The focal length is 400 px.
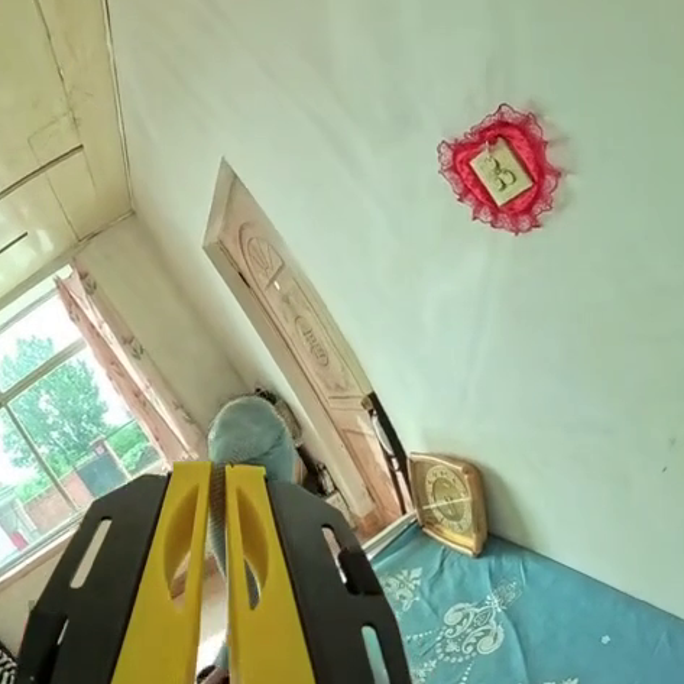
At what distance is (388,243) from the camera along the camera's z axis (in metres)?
1.37

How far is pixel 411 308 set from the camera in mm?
1434

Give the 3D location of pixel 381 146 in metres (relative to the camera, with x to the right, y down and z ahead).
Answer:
(0.137, -0.564, 1.169)

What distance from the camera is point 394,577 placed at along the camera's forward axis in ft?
5.18

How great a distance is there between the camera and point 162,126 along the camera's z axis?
224.4 centimetres

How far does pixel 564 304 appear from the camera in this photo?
931 millimetres

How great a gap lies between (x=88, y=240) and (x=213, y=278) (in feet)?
5.46

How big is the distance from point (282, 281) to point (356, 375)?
70.6 cm

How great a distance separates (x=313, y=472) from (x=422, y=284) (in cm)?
258.8

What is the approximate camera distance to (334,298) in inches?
72.42

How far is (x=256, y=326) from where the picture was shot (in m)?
3.02

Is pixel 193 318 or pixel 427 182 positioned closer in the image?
pixel 427 182

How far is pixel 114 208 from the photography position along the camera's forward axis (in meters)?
3.56

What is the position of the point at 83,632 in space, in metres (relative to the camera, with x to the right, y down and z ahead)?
(-0.042, 0.048, 0.046)

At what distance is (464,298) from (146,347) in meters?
3.40

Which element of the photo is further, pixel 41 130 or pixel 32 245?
pixel 32 245

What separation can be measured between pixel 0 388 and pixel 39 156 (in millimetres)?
2486

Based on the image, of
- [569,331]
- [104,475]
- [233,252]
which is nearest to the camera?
[569,331]

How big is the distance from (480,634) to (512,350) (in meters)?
0.88

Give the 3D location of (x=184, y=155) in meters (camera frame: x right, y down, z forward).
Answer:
(-0.842, -1.166, 2.272)

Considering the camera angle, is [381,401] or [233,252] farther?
[233,252]

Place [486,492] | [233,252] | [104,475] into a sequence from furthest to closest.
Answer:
[104,475]
[233,252]
[486,492]

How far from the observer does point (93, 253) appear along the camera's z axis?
3.64 m
